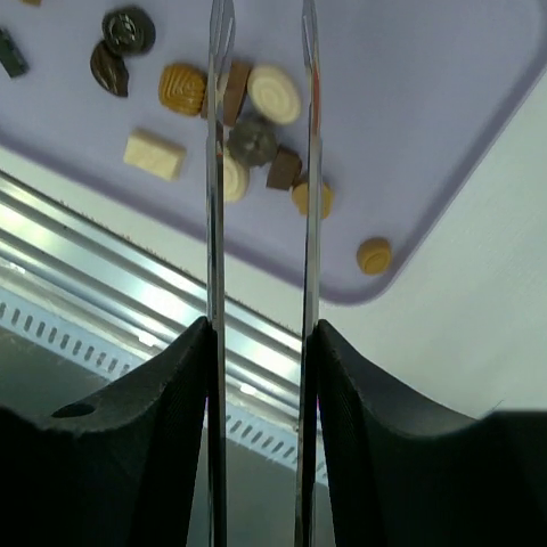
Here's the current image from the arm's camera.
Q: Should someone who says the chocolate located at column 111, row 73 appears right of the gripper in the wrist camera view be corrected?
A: yes
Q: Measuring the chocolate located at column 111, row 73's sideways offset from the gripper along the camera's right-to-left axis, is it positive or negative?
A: positive
